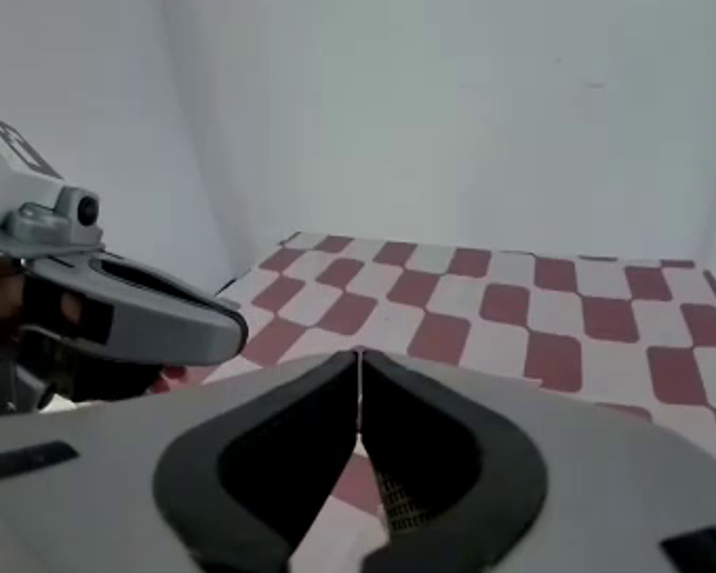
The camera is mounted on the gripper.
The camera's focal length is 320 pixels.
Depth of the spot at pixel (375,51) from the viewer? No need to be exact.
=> 83 cm
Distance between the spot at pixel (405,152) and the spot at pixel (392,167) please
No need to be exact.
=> 7 cm
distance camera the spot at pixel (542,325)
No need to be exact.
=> 39 cm
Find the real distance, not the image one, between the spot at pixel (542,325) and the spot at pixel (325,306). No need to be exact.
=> 31 cm
